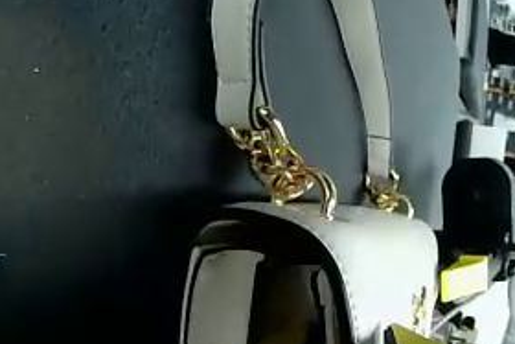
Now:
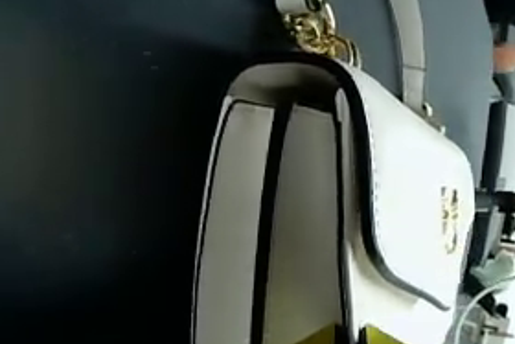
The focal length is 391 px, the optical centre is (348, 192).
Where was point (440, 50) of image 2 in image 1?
[409, 95]
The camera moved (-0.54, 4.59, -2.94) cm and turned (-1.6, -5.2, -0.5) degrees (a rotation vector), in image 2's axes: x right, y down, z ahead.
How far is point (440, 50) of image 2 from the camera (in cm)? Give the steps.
In image 1: (409, 95)
Lens distortion: too large to triangulate
Estimated depth ≈ 37.8 cm
